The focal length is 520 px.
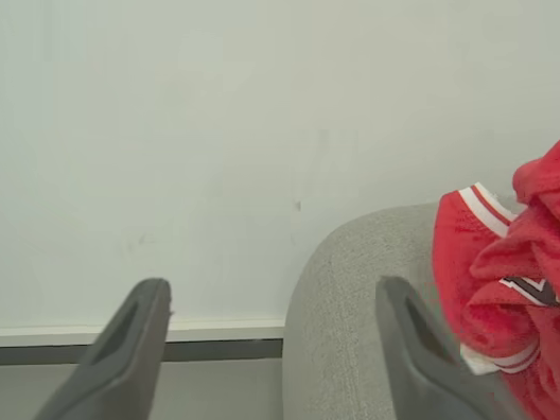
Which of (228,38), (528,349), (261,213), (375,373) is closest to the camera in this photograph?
(528,349)

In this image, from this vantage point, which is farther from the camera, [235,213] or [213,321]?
[213,321]

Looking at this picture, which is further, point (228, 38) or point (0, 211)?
point (0, 211)

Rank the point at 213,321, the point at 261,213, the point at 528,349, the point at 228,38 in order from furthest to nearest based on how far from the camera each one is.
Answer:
the point at 213,321 → the point at 261,213 → the point at 228,38 → the point at 528,349

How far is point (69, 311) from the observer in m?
0.692

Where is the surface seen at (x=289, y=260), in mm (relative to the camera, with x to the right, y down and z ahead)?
(11, 64, 648)

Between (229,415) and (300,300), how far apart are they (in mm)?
295

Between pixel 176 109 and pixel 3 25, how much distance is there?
179 millimetres

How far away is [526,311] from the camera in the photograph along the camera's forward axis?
24.6 centimetres

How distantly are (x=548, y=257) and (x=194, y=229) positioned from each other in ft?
1.525

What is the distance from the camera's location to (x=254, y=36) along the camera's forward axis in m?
0.528

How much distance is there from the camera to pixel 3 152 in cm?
58.6

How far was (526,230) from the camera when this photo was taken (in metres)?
0.235

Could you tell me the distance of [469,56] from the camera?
0.533 metres

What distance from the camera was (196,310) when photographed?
0.688m

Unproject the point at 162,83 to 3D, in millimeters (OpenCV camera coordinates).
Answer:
(-120, -127, 550)

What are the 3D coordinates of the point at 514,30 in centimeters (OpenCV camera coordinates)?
(22.9, -17.4, 52.0)

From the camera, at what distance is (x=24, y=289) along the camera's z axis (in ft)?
2.216

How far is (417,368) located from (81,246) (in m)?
0.620

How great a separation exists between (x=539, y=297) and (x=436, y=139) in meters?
0.363

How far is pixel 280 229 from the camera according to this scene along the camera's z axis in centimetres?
62.7

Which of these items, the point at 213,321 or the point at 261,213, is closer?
the point at 261,213

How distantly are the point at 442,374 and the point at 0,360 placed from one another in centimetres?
81.0
